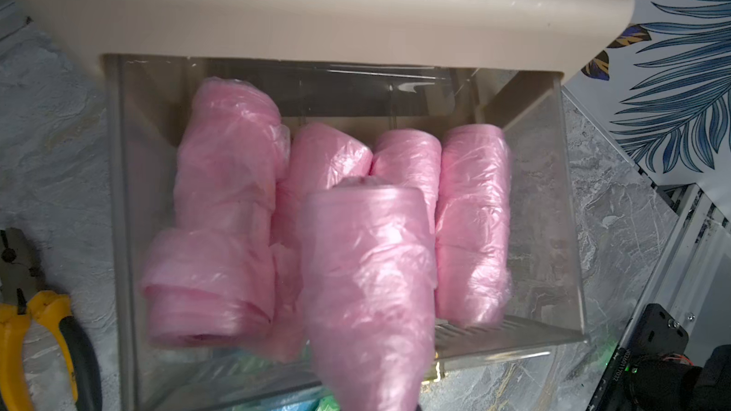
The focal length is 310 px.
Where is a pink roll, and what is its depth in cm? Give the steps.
Pixel: (475, 175)
Endpoints: (473, 124), (473, 324)
Size in the image = 324 − 124 = 200 px
True size ≈ 10.7 cm
Distance from the camera = focal length × true size / size in the image = 310 × 10.7 / 200 = 16.6 cm
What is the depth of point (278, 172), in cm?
16.1
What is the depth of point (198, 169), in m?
0.143
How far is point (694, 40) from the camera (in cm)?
37.2
